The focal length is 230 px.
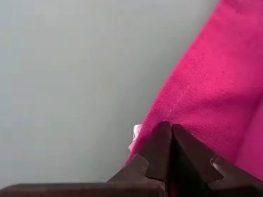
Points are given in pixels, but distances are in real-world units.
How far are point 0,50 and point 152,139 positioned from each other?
82 mm

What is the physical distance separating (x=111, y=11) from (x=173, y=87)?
5.2 centimetres

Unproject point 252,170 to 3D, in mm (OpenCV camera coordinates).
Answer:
(53, 31, 94)

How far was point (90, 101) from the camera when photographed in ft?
0.357

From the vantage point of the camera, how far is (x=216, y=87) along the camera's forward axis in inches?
4.28

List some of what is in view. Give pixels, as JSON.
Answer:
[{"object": "small white tag", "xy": [135, 132]}]

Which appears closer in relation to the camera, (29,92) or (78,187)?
(78,187)

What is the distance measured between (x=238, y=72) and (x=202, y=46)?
23mm

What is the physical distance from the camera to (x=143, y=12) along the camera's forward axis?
121 mm

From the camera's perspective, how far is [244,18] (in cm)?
11.8

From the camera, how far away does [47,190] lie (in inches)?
1.44

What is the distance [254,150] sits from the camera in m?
0.097

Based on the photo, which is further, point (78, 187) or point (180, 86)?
point (180, 86)

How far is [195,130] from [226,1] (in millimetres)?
75

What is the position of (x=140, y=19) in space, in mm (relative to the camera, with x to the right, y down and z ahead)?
(5, -42, 120)

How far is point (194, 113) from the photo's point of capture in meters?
0.106

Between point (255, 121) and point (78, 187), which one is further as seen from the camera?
point (255, 121)

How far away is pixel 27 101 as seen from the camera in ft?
0.347
